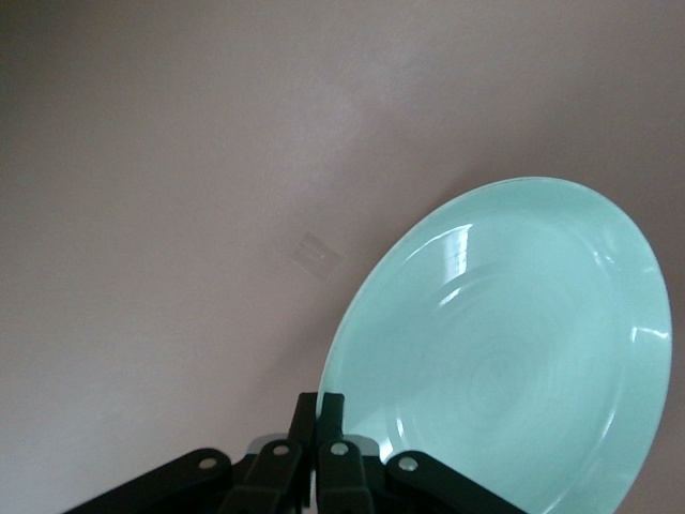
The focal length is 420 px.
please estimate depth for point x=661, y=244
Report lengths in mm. About 251 mm.
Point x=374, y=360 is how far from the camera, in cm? About 16.4 cm.
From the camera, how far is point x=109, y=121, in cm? About 27.0 cm.
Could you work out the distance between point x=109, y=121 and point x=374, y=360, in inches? About 9.3 in.
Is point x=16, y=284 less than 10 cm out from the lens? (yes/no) No.
